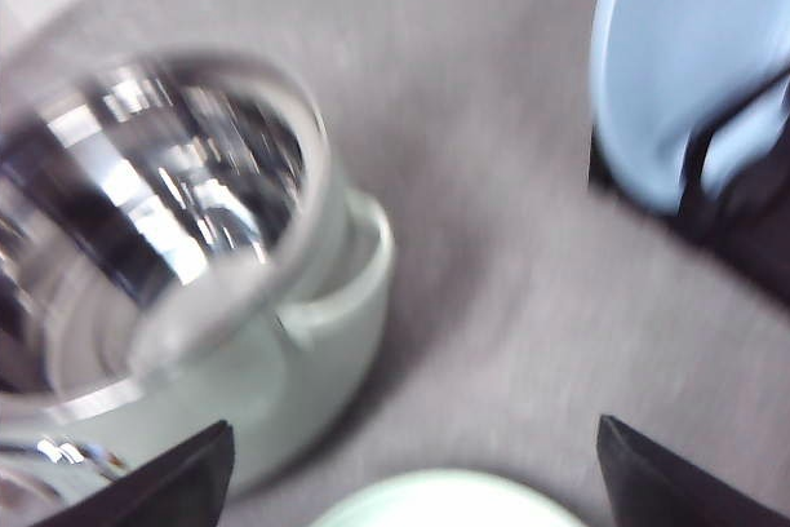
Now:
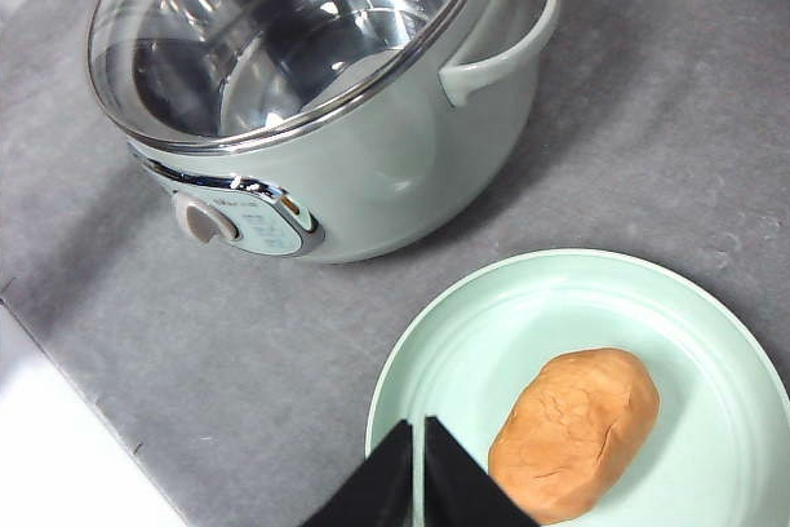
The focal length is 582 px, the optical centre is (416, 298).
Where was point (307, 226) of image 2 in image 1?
hidden
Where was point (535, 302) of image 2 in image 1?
out of view
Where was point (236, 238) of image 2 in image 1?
[52, 497]
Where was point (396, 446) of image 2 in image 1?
on the gripper
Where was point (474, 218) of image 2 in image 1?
[335, 433]
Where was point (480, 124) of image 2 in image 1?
[330, 352]
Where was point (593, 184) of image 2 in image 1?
[451, 389]
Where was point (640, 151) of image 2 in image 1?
[492, 354]
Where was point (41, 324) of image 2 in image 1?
out of view
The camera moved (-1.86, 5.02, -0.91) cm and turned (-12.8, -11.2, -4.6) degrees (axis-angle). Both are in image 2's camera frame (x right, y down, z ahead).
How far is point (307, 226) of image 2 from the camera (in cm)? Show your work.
Match in image 1: hidden, so can't triangulate
Estimated depth: about 31.4 cm
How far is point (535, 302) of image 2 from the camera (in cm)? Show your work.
Match in image 1: out of view, so can't triangulate
Estimated depth: about 32.7 cm
